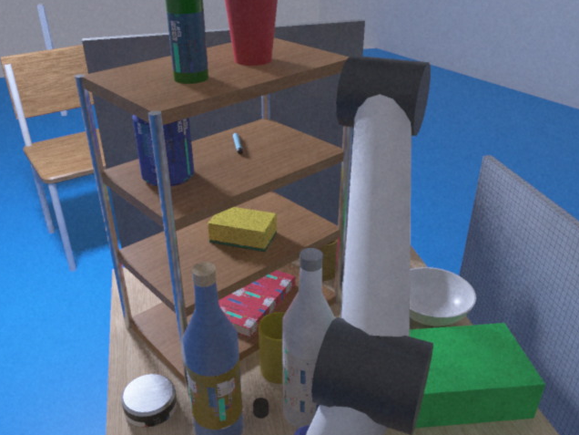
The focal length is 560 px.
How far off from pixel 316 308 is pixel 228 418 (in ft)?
0.699

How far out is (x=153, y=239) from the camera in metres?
1.001

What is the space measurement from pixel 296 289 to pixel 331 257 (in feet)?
0.330

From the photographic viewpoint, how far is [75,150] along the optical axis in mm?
2433

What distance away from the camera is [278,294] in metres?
1.079

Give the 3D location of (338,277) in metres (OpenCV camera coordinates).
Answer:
(0.094, 0.116, 1.083)

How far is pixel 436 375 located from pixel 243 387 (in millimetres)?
311

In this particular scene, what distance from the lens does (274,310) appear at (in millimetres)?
1070

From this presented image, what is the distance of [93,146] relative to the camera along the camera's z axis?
858 mm

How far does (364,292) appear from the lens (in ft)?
1.451

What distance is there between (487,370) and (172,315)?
56.1 cm

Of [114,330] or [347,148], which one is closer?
[347,148]

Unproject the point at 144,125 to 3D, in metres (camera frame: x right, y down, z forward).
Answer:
(-0.206, -0.130, 0.790)

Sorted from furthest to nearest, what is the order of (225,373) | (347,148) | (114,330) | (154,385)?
(114,330) → (347,148) → (154,385) → (225,373)

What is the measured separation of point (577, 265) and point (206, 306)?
0.723 metres

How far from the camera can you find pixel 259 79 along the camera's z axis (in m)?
0.786

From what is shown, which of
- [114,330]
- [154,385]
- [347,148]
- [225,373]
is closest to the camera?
[225,373]

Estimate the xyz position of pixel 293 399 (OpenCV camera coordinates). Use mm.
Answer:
(6, 272, 830)

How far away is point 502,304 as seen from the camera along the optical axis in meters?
1.308

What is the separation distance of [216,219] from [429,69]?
20.64 inches

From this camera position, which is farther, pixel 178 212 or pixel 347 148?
pixel 347 148

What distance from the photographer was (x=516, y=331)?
126.8 cm
